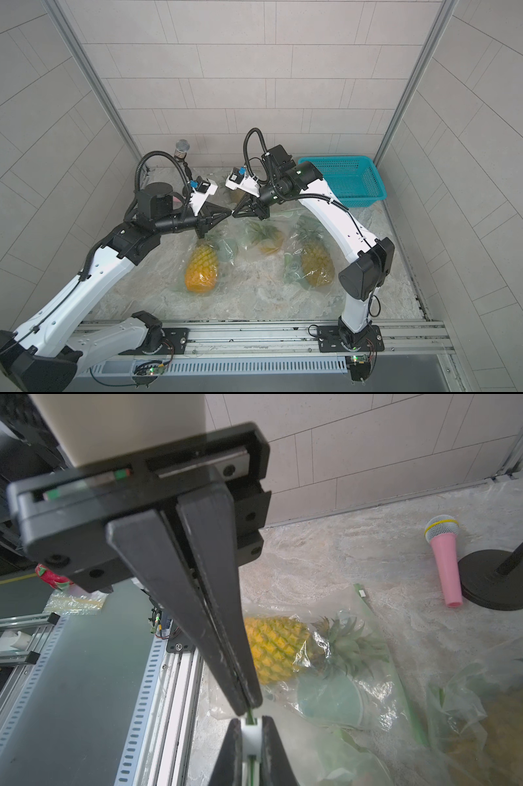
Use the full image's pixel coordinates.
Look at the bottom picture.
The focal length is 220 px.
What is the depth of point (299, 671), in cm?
33.5
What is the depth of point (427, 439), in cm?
51.3
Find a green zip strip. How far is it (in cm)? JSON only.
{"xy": [250, 713], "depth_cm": 9.1}
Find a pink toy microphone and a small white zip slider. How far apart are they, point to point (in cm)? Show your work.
Pink toy microphone: pixel (444, 561), depth ≈ 40.9 cm
Small white zip slider: pixel (251, 737), depth ≈ 8.2 cm
Difference across the image ≈ 38.2 cm
Depth difference = 40.9 − 8.2 = 32.7 cm
Total distance = √(difference across the image² + depth difference²) = √(38.2² + 32.7²) = 50.3 cm
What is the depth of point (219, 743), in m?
0.39
